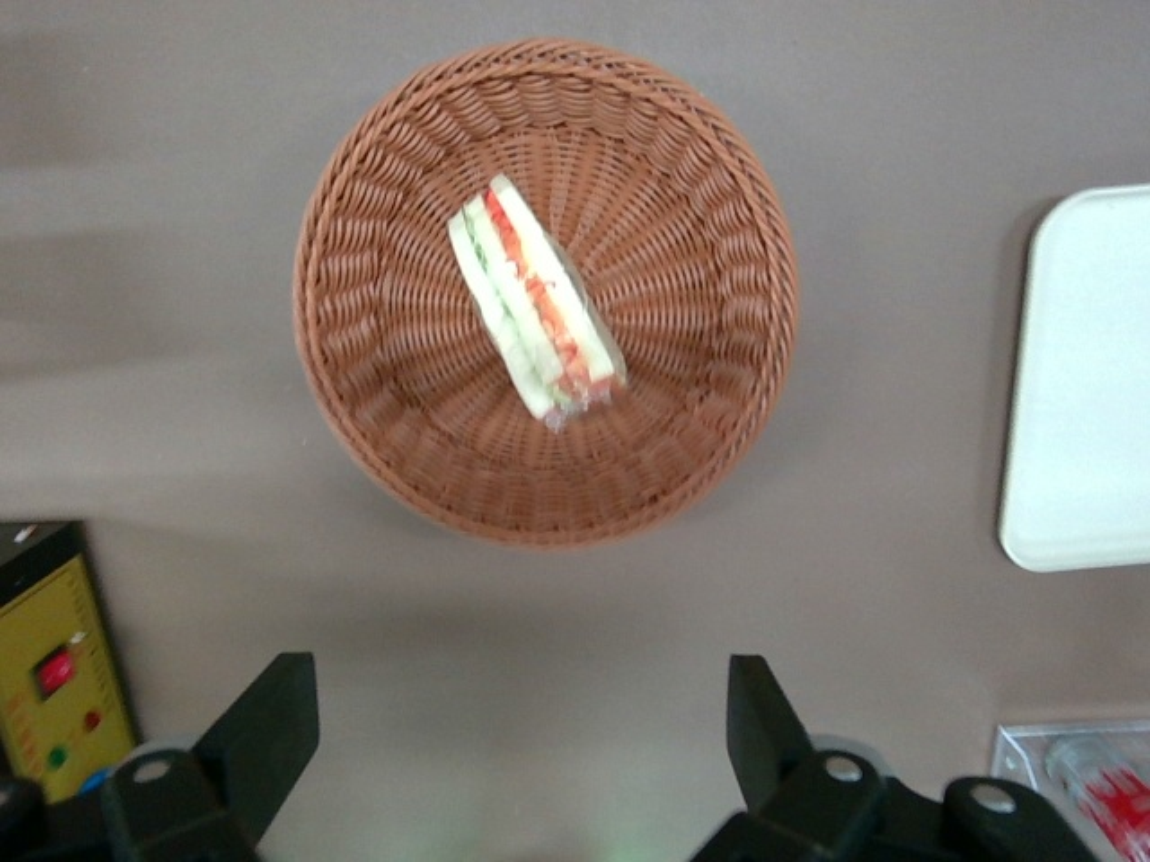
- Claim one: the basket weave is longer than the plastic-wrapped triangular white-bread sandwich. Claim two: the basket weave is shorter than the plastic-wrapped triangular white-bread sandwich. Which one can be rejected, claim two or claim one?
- claim two
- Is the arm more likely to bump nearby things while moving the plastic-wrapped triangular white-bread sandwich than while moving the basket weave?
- no
